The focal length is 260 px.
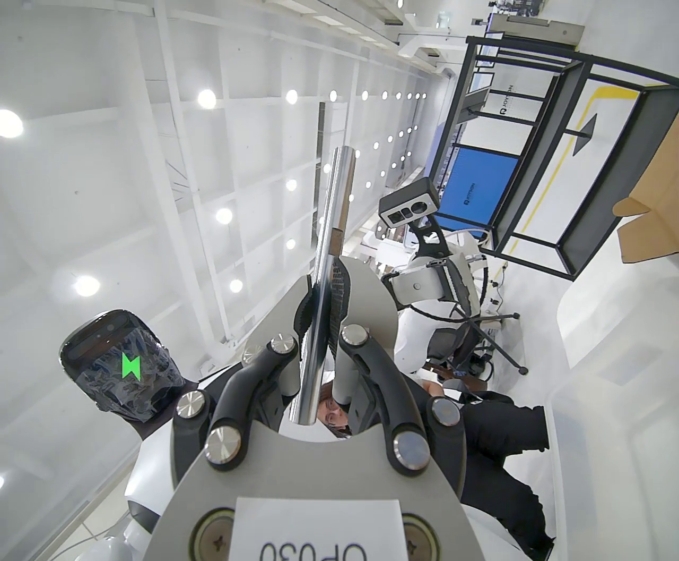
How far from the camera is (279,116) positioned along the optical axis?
3.85m

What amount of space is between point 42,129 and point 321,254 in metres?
3.42

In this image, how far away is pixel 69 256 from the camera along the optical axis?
2567mm

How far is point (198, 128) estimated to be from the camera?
308.3cm

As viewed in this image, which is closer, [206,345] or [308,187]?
[206,345]

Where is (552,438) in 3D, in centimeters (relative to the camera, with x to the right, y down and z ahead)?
(25.6, 18.2, 26.6)

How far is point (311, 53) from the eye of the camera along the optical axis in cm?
395.7

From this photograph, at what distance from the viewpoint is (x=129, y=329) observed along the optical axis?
0.49 meters

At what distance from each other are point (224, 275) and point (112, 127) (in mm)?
2202

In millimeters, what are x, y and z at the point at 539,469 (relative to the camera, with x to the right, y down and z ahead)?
(1168, 1047, 1277)

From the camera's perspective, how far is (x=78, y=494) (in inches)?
119.90

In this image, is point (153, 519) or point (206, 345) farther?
point (206, 345)

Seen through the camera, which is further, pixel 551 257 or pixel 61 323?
pixel 61 323

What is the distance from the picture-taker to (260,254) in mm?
4390

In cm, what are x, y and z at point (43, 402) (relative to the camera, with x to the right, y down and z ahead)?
(-300.3, 136.8, 262.8)

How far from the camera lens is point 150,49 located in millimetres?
2513

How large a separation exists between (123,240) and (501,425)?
3.63 metres

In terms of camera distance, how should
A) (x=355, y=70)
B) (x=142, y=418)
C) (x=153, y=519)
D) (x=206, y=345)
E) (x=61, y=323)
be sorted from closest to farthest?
1. (x=153, y=519)
2. (x=142, y=418)
3. (x=61, y=323)
4. (x=206, y=345)
5. (x=355, y=70)

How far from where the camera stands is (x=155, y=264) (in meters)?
3.29

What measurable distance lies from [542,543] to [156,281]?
3976mm

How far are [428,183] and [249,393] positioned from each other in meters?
0.29

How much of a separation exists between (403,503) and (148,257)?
151.69 inches

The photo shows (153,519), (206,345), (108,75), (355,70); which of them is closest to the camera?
(153,519)
